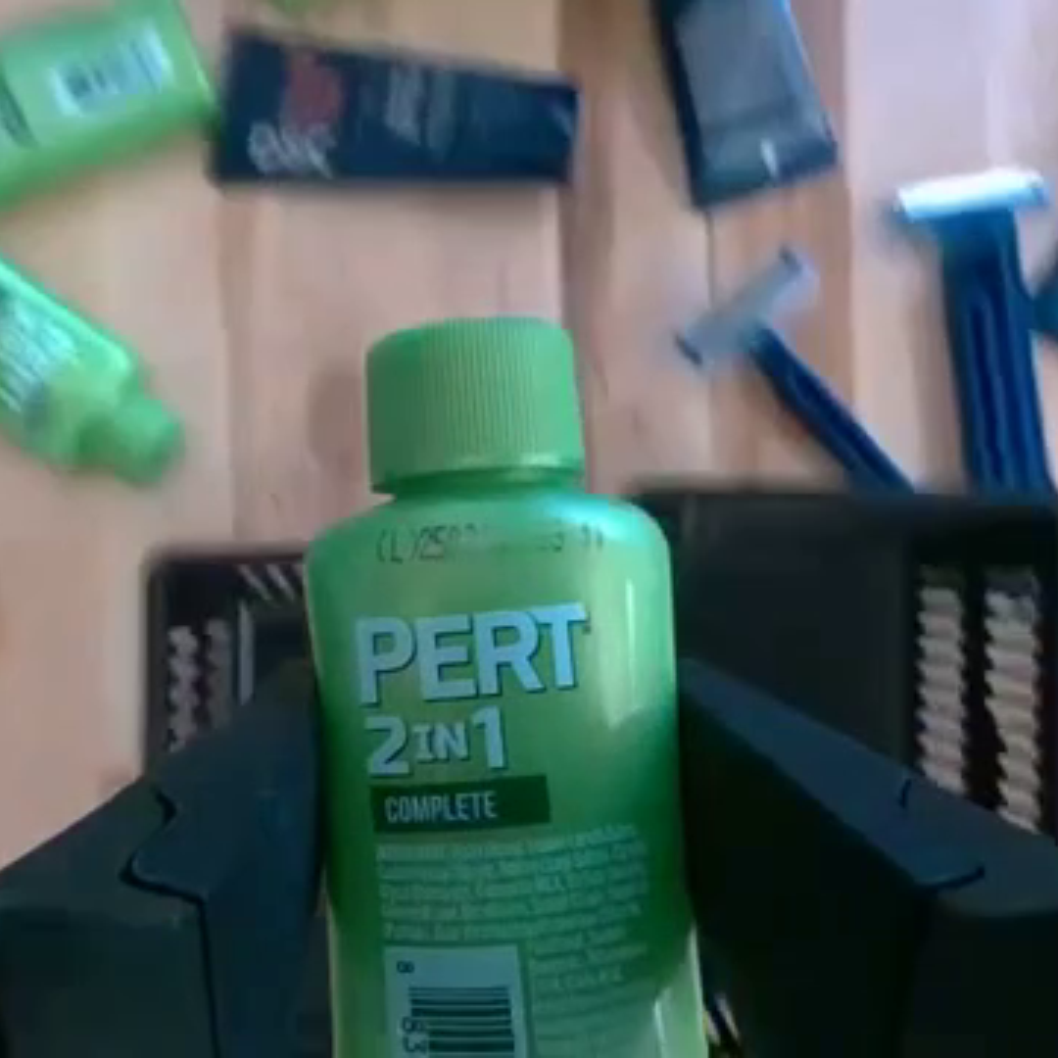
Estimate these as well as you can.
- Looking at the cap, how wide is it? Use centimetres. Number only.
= 1.6
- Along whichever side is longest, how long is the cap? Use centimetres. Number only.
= 2.2
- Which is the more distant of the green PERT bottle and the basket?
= basket
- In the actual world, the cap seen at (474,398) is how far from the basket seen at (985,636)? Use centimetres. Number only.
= 20.8
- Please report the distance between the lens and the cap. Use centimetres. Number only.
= 9.4
